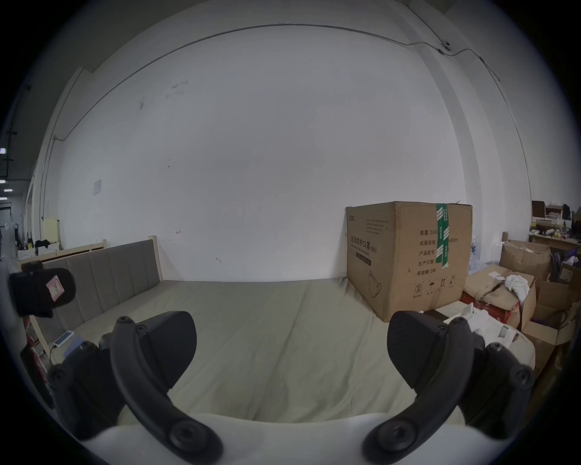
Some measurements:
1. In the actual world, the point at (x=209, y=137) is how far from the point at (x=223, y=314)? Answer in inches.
48.1 inches.
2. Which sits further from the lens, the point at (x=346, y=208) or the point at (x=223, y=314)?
The point at (x=346, y=208).
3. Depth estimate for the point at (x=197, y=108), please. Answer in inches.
42.0 inches.
